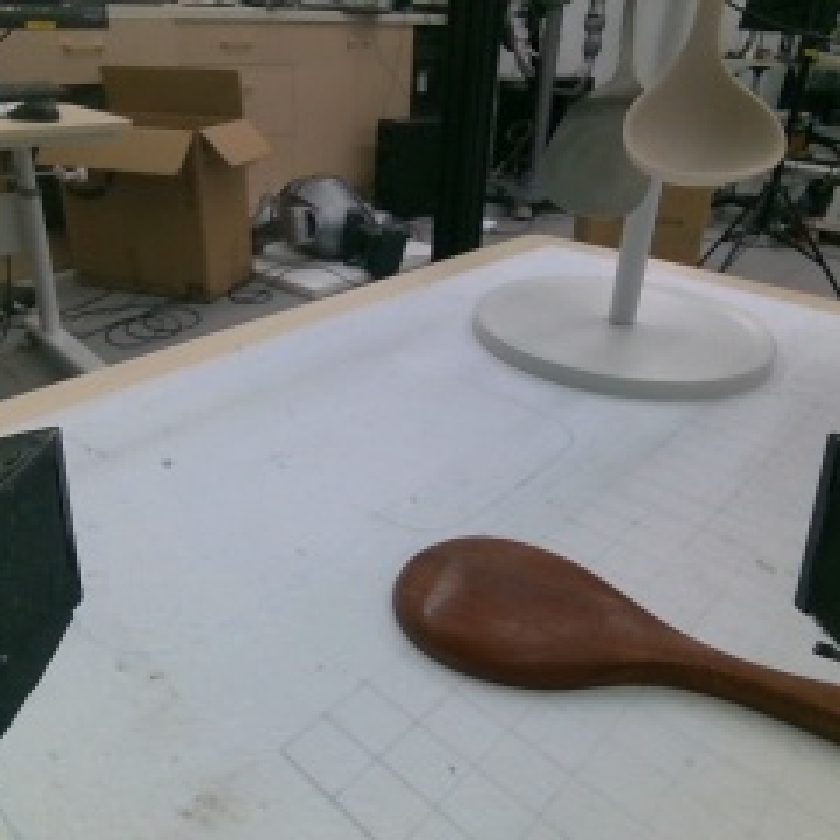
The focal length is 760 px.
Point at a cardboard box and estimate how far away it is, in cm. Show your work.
Position in the image: (155, 211)
Edge pixels: (134, 287), (166, 68)
Size in the image = √((166 − 134)² + (287 − 68)²) = 221 px
Physical size ≈ 68.0 cm
Depth = focal length × physical size / size in the image = 760 × 68.0 / 221 = 233.8 cm
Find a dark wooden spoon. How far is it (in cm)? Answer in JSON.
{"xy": [505, 610], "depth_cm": 27.8}
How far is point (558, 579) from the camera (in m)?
0.293
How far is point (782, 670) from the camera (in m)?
0.274
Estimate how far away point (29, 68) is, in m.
2.291
